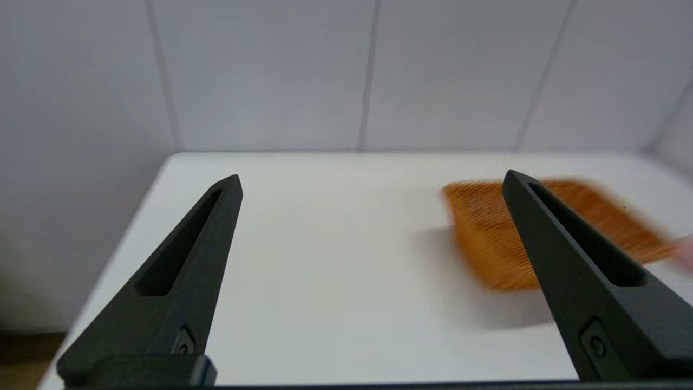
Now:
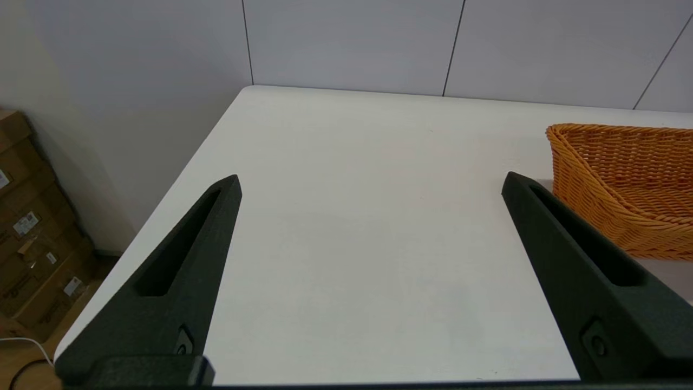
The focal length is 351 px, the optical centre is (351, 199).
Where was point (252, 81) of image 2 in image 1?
[177, 147]
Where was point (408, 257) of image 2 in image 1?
[338, 313]
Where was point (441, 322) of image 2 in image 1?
[369, 371]
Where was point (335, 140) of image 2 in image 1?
[266, 203]
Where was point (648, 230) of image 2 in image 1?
[519, 269]
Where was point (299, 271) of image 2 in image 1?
[241, 343]
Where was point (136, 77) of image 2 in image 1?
[54, 151]
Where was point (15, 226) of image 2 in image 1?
out of view
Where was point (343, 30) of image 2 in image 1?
[265, 98]
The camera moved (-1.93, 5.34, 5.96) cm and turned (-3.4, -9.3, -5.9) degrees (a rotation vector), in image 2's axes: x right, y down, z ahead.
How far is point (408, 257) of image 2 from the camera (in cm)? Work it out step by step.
Same point in image 1: (338, 313)
Lens distortion: small
With the camera's turn undone = (338, 313) rotated by (3.4, 9.3, 5.9) degrees = (384, 292)
Shift in y = 292 - 257 = 35 px
Pixels from centre = 292 - 199 = 93 px
Depth = (focal length * move down - pixels from centre * move ahead) / shift = (351 * 5.34 - 93 * 5.96) / 35 = (1874.34 - 554.28) / 35 = 1320.06 / 35 = 37.7 cm
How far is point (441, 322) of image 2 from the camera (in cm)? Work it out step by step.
Same point in image 1: (369, 371)
Lens distortion: small
With the camera's turn undone = (369, 371) rotated by (3.4, 9.3, 5.9) degrees = (409, 352)
Shift in x = 409 - 441 = -32 px
Pixels from centre = 409 - 351 = 58 px
Depth = (focal length * move right - pixels from centre * move ahead) / shift = (351 * (-1.93) - 58 * 5.96) / (-32) = (-677.43 - 345.68) / (-32) = -1023.11 / (-32) = 32.0 cm
